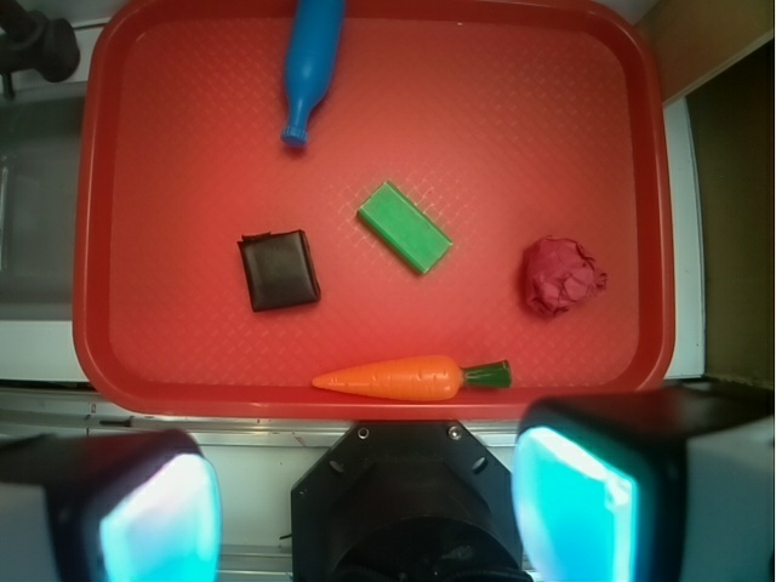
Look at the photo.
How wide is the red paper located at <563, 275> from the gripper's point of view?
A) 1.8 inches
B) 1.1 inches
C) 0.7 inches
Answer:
A
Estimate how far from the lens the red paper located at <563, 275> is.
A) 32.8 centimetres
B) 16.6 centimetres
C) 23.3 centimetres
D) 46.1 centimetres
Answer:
C
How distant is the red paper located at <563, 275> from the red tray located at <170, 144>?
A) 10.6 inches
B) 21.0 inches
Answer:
A
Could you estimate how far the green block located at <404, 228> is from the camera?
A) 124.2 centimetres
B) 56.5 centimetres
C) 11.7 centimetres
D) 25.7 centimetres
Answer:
D
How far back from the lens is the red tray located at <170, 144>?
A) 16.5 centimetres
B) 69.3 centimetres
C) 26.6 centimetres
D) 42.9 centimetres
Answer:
C
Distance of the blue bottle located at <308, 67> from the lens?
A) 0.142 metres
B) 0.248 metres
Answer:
B
